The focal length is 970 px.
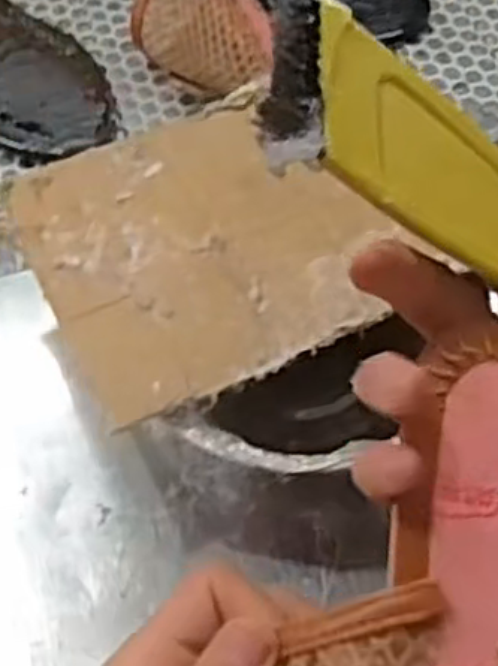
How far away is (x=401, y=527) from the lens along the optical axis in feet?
0.940

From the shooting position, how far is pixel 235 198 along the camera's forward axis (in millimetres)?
494

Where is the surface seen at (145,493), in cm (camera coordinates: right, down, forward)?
(-5.4, 8.3, 50.3)

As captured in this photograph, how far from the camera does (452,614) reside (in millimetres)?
283

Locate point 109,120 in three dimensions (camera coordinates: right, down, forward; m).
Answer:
(-0.093, -0.141, 0.644)

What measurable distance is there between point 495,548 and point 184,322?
21.0 cm

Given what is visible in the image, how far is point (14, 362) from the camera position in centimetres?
53.8

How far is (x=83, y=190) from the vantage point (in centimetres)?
49.2

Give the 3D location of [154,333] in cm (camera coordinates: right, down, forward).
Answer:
(-4.4, 0.0, 45.3)

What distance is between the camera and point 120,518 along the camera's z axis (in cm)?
49.9

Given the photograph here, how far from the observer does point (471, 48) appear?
2.255ft

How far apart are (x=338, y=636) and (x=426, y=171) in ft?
0.455

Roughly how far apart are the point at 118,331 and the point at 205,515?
0.349 ft

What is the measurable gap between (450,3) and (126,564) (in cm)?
46.2

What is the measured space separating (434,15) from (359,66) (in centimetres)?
44.9

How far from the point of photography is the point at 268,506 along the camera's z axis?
47.9cm

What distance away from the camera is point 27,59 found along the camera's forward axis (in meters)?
0.660
